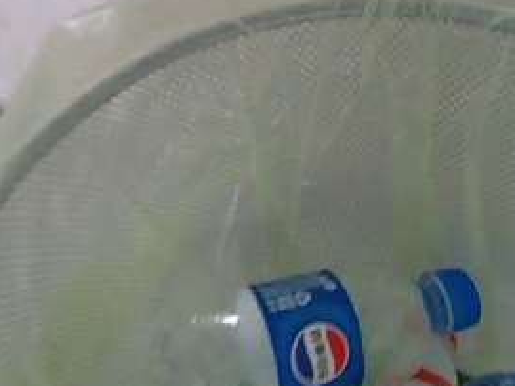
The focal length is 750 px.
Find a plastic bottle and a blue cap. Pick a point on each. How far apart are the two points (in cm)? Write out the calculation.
Plastic bottle: pixel (250, 354), depth: about 33.8 cm
Blue cap: pixel (451, 289), depth: about 37.1 cm
Gap in the image plane: about 10.2 cm
Depth gap = 37.1 - 33.8 = 3.3 cm
Straight-line distance = sqrt(gap in the image plane^2 + depth gap^2) = sqrt(10.2^2 + 3.3^2) = 10.7 cm
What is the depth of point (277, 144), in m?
0.33
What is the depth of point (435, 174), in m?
0.34
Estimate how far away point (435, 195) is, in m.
0.35
